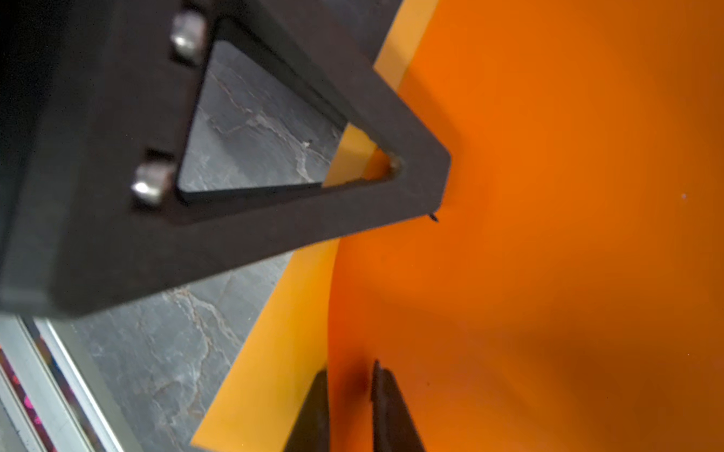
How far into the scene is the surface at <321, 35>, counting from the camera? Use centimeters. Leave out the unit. 6.3
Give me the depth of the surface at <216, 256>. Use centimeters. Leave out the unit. 6.1
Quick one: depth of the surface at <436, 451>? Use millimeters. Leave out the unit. 110
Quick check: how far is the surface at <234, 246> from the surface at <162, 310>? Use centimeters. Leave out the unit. 12.5
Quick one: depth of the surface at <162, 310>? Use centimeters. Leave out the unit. 16.4
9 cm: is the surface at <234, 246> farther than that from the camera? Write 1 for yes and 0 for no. 0
